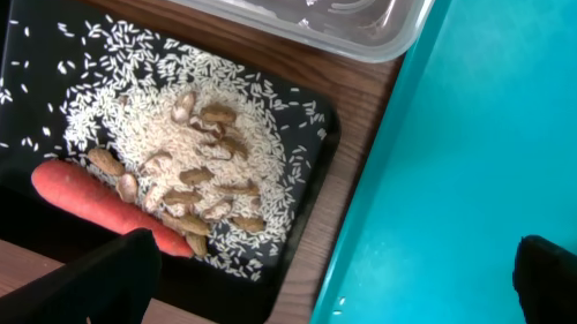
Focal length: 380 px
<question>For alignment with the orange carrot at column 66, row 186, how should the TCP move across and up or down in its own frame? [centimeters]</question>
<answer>left by 20.4 / down by 9.6</answer>
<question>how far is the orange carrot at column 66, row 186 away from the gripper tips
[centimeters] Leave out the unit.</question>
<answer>27.4</answer>
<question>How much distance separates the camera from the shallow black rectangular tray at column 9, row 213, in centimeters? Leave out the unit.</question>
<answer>29.9</answer>
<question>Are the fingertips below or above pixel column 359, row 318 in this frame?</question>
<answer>above</answer>
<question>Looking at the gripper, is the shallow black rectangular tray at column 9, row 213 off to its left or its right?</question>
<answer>left</answer>
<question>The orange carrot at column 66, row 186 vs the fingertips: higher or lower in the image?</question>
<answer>higher</answer>
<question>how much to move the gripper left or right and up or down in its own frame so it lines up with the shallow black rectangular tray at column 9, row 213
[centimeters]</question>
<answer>left by 26.5 / down by 12.9</answer>
